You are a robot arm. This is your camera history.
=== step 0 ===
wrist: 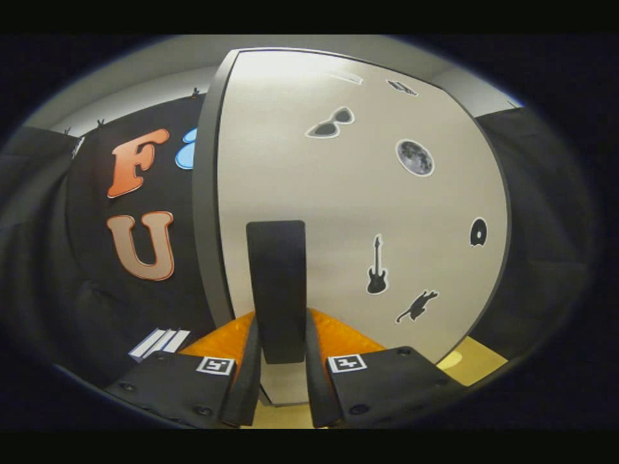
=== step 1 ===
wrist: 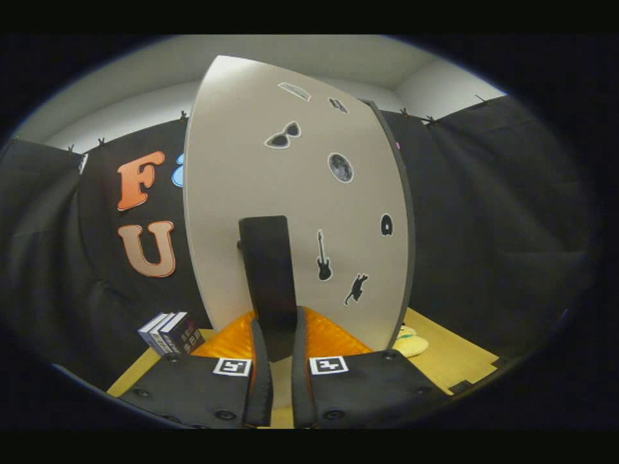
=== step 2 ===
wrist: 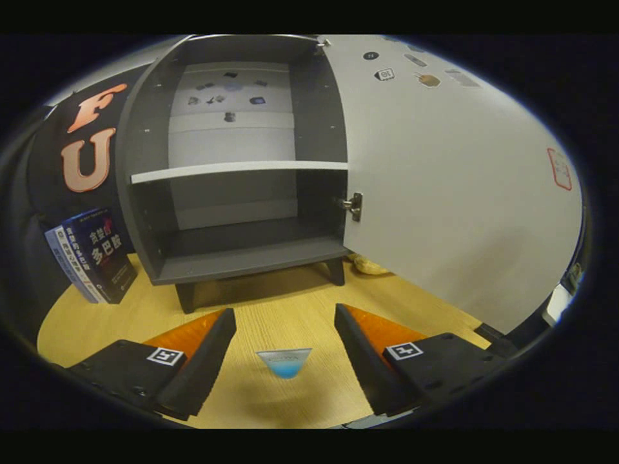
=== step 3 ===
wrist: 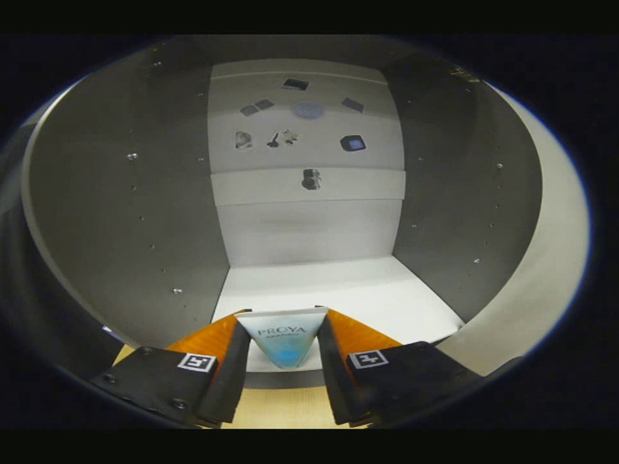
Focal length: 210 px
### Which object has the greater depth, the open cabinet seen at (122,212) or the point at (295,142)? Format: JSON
{"value": "point at (295,142)"}

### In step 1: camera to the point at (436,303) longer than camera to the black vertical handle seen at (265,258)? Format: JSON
{"value": true}

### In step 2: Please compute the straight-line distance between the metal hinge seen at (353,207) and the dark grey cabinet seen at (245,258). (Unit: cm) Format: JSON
{"value_cm": 24.2}

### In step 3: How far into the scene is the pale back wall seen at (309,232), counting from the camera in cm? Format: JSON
{"value_cm": 38.8}

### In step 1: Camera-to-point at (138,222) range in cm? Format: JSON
{"value_cm": 78.6}

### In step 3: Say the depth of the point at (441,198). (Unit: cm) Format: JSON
{"value_cm": 27.5}

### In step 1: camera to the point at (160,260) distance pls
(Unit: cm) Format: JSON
{"value_cm": 80.3}

